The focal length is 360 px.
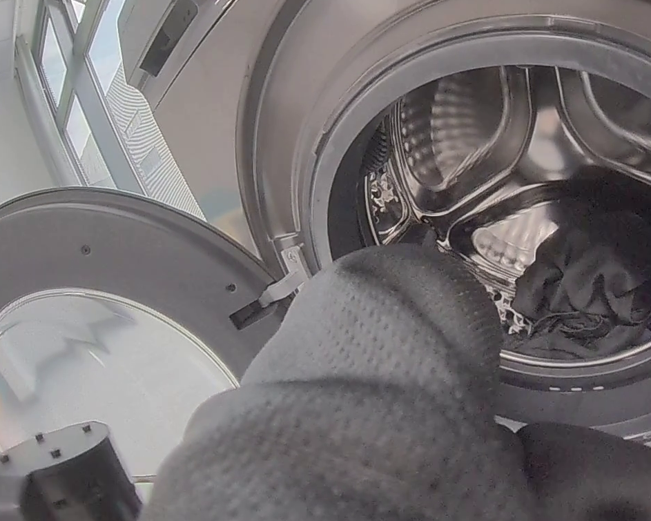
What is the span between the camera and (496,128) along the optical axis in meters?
0.398

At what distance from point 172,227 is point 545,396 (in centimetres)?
35.2

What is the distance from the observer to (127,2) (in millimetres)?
278

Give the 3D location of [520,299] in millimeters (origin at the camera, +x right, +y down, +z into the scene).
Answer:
(236, 56, 407)

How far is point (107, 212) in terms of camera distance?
10.83 inches

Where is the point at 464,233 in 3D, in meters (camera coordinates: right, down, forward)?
(0.217, -0.038, 0.538)

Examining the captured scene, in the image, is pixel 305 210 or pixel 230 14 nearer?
pixel 230 14

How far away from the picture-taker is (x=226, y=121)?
26.9 centimetres

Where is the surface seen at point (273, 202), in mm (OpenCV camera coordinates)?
(-44, -47, 297)

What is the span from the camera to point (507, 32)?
0.391ft

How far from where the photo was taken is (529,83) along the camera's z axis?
1.096ft

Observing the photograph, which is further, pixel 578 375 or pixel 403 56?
pixel 578 375

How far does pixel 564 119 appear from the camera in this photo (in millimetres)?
334

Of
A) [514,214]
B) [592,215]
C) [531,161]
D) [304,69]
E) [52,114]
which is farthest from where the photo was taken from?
[52,114]

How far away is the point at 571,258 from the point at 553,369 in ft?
0.384

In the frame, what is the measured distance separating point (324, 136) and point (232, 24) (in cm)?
10.1

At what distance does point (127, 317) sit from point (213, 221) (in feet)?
0.427

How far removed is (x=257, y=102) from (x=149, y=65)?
0.151 m

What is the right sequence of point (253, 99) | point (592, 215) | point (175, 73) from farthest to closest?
point (592, 215), point (175, 73), point (253, 99)

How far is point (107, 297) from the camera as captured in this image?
28.6 centimetres

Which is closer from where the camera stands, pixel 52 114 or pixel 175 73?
pixel 175 73

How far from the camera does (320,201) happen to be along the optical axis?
0.833 ft

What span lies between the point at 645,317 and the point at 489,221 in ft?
0.932
